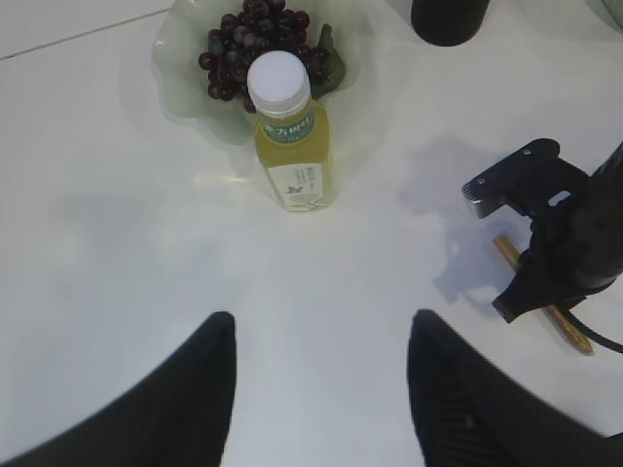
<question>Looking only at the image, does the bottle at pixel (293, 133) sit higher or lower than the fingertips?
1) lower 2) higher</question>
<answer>2</answer>
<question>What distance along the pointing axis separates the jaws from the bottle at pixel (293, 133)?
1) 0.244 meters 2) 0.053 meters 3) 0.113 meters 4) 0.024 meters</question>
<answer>1</answer>
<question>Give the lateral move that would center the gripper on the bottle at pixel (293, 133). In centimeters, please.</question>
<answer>1.7 centimeters to the left</answer>
